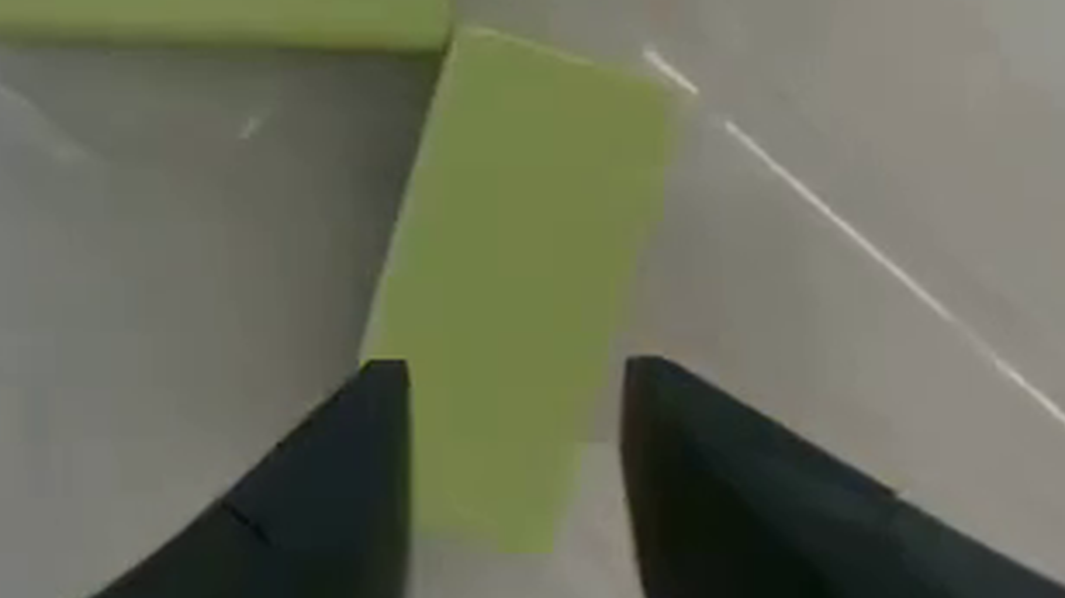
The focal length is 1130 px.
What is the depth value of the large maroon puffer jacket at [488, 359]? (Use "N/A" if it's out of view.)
N/A

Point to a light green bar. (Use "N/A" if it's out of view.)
[527, 271]

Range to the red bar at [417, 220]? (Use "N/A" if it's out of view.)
N/A

